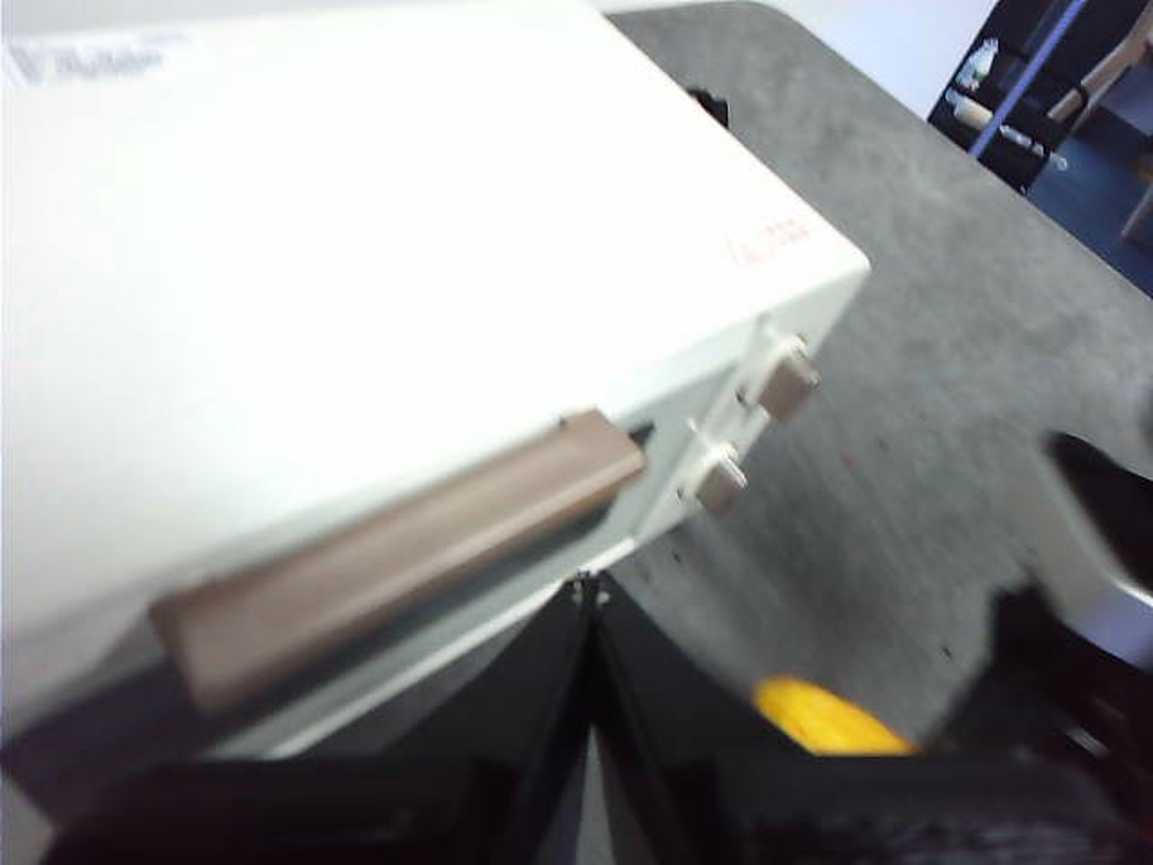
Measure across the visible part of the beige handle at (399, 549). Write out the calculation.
True span ≈ 13.5 cm
Edge pixels: (177, 661), (627, 436)
Span in pixels = sqrt((627 - 177)^2 + (661 - 436)^2) = 503 px
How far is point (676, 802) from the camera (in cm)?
6.7
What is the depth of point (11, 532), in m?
0.178
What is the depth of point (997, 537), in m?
0.543
